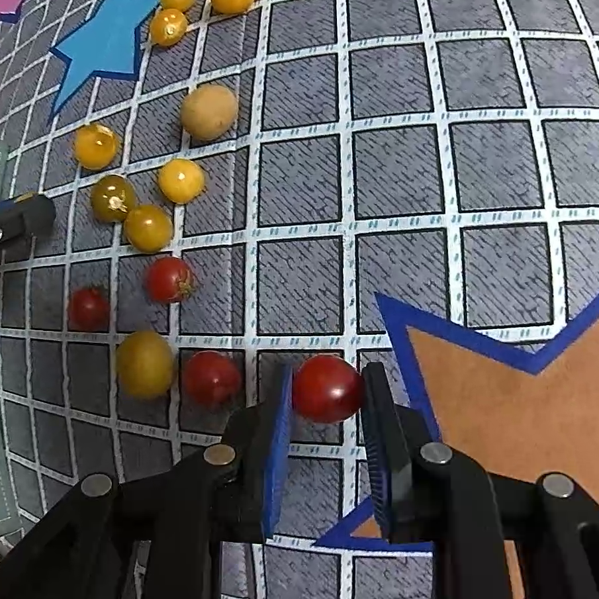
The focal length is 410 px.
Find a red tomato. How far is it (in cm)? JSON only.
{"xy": [328, 389], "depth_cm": 10.9}
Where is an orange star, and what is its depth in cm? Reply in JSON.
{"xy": [540, 406], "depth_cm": 12.7}
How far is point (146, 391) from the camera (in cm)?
15.0
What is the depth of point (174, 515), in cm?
5.5
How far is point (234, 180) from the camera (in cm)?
17.0
